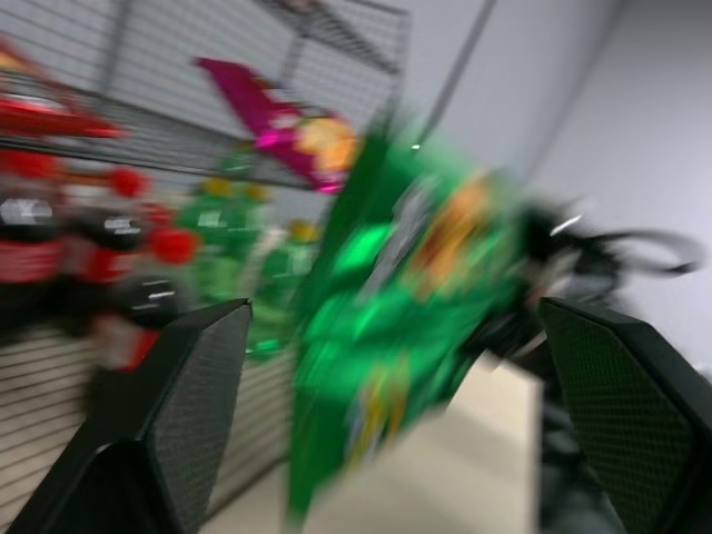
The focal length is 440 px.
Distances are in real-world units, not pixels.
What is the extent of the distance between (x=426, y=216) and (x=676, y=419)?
8.8 cm

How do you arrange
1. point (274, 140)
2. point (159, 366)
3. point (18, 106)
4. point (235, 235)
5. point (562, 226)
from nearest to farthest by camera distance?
point (159, 366)
point (18, 106)
point (562, 226)
point (274, 140)
point (235, 235)

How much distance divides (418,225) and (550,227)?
0.498 feet

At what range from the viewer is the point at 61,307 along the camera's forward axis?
0.360 metres

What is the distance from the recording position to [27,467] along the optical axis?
0.264 m

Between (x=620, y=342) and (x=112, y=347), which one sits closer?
(x=620, y=342)

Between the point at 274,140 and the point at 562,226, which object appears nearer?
the point at 562,226

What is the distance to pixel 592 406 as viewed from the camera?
0.081 m

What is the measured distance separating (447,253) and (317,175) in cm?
22.8

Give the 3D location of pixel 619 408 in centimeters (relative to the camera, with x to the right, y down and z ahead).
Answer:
(4.4, 2.3, 7.2)

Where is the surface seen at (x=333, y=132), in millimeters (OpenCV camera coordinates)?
(-22, -132, 412)

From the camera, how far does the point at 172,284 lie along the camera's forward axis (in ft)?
0.950

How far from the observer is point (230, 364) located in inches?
3.45

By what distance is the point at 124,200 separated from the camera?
34.4cm

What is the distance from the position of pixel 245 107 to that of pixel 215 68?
0.174 feet

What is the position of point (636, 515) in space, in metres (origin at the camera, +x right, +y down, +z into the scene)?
(0.045, 0.039, 0.069)

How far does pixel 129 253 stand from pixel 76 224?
0.044 metres

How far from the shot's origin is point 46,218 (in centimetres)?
30.3

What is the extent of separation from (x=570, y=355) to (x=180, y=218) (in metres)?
0.413

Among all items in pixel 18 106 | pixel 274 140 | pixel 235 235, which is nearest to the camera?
pixel 18 106

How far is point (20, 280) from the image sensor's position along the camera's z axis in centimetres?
30.0

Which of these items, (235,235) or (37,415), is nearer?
(37,415)

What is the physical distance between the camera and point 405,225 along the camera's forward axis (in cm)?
13.0
